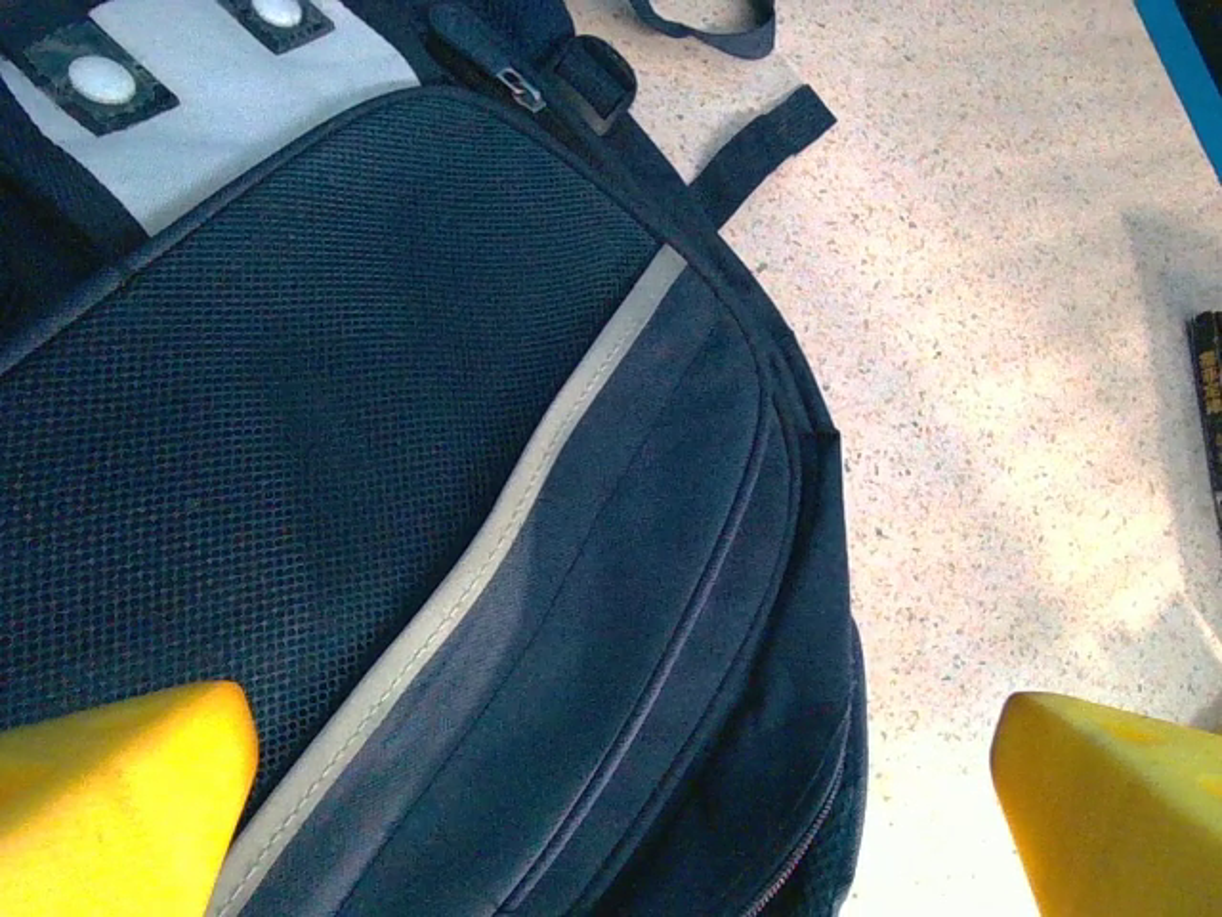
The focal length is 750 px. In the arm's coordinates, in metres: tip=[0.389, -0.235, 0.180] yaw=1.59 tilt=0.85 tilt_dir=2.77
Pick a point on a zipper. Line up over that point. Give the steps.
Zipper: at (795, 858)
Spot straight below the gripper: (474, 707)
Offset right in the picture ≈ 0.091 m
Offset up in the picture ≈ -0.041 m
Picture right, in the arm's axes = (cos(yaw), sin(yaw)) = (cos(1.59), sin(1.59)) = (-0.019, 1.000)
Picture up, in the arm's axes = (-sin(yaw), cos(yaw)) = (-1.000, -0.019)
Move = offset right × picture right + offset up × picture up = 0.091 × (-0.019, 1.000) + (-0.041) × (-1.000, -0.019) = (0.039, 0.092) m
Goal = tip + move = (0.389, -0.235) + (0.039, 0.092) = (0.428, -0.143) m
Distance to move = √(0.039² + 0.092²) = 0.100 m
Lined up before the move (within 0.02 m)? 0.100 ≥ 0.02, so no
